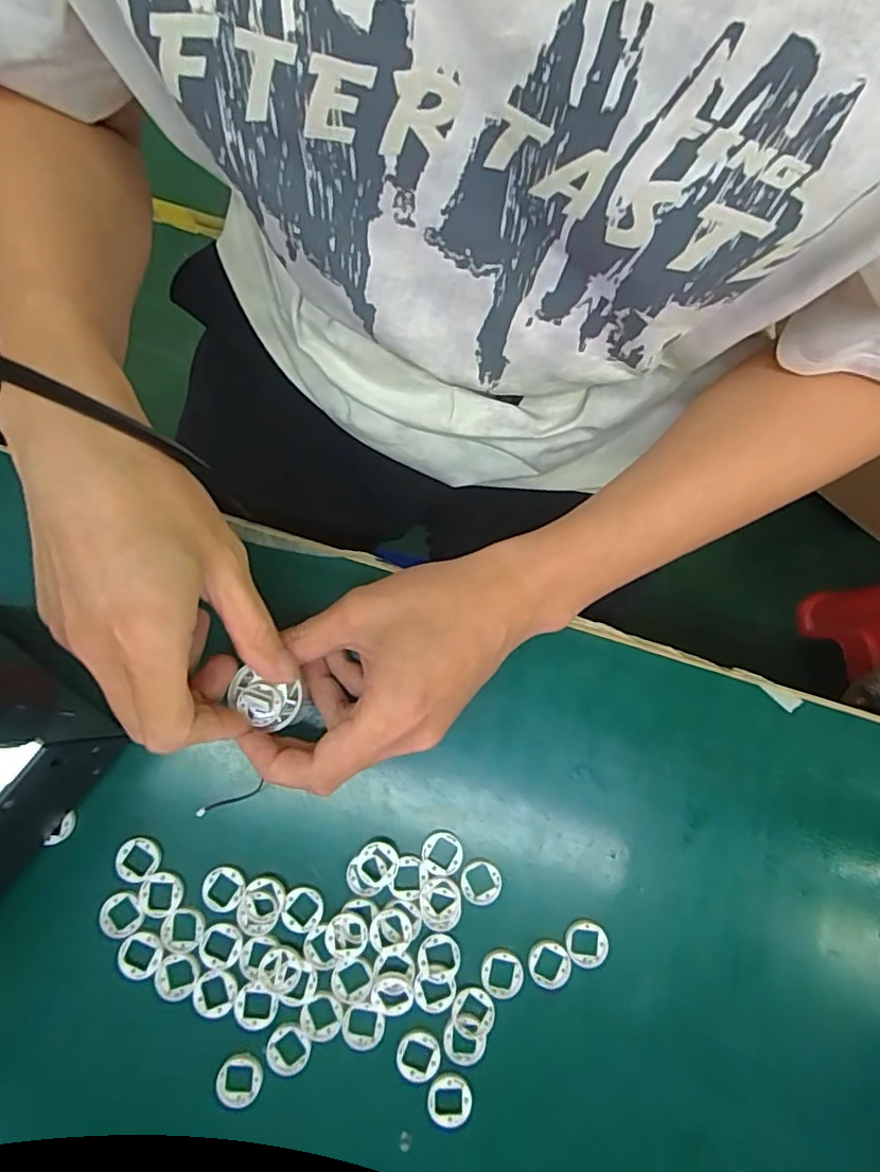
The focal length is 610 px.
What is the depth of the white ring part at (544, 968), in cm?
32.1
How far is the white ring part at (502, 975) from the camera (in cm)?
31.8
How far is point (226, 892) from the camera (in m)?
0.320
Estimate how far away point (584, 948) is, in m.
0.321
